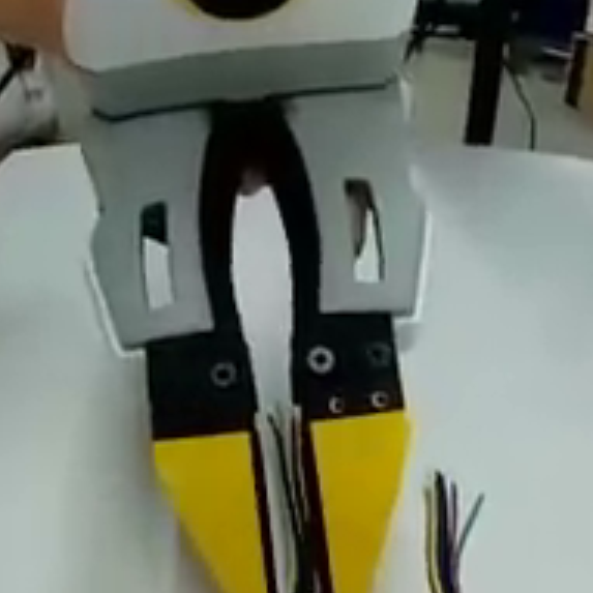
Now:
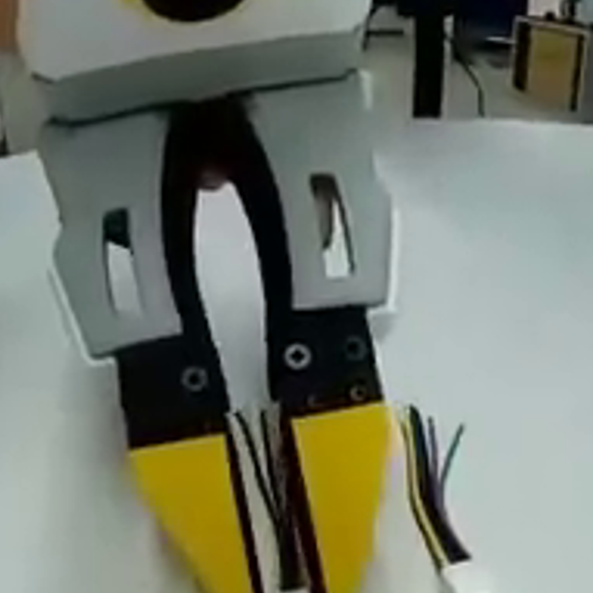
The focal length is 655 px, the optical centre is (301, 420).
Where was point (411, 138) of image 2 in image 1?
[457, 164]
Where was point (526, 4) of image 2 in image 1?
[585, 20]
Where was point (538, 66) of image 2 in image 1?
[592, 84]
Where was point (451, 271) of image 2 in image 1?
[484, 312]
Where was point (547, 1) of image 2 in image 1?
out of view
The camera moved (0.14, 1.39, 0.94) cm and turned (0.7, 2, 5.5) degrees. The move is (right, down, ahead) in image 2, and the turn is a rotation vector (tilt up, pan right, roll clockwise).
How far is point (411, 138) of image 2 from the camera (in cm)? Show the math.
Same point in image 1: (457, 164)
Lens distortion: too large to triangulate
Estimated depth ≈ 49.8 cm
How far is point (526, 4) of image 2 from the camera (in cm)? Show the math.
Same point in image 1: (585, 20)
Lens distortion: too large to triangulate
Estimated depth ≈ 497.5 cm
